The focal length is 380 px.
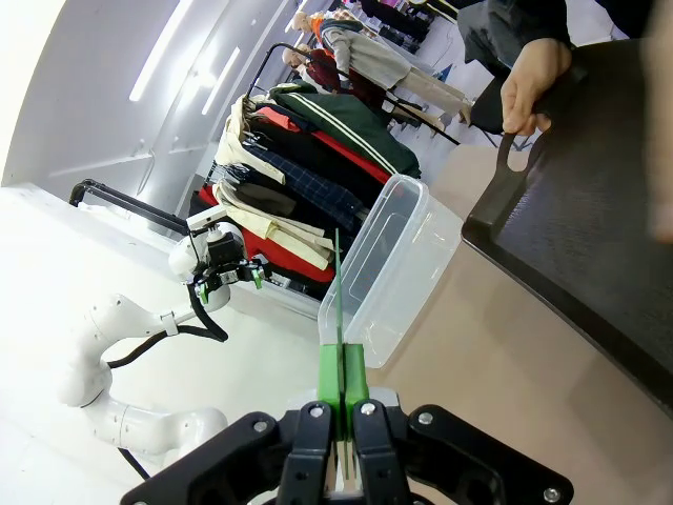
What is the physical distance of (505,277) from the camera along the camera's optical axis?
1.427 feet

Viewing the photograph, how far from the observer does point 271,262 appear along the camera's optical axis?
2074 millimetres

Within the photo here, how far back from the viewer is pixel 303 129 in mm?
1593

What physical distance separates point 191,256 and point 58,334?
1.596 metres

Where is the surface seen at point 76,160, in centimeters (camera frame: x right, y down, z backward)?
(-185.0, -71.6, -218.4)

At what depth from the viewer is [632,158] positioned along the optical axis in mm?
240

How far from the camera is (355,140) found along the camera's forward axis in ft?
5.080

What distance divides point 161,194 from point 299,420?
5.216m

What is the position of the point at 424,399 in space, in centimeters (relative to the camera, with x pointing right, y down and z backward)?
(11.7, 18.5, -48.0)

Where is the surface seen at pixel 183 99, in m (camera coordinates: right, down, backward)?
(-1.733, -1.827, -3.786)

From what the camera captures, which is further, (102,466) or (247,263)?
(102,466)

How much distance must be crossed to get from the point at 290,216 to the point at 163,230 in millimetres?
1046

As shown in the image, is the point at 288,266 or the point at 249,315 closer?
the point at 249,315

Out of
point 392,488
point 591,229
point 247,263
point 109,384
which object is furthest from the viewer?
point 109,384

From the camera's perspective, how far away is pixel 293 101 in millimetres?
1568

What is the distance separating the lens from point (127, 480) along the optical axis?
208.4 centimetres

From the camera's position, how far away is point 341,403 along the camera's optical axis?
0.122m

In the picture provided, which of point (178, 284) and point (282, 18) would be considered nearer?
point (178, 284)

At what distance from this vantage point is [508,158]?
39.2 centimetres

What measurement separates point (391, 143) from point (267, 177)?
1.953ft

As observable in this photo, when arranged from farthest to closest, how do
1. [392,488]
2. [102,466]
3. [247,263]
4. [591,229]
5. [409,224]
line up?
[102,466] > [247,263] > [409,224] > [591,229] > [392,488]

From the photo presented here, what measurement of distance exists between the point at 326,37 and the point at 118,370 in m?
2.627

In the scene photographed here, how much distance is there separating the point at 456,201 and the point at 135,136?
3342mm
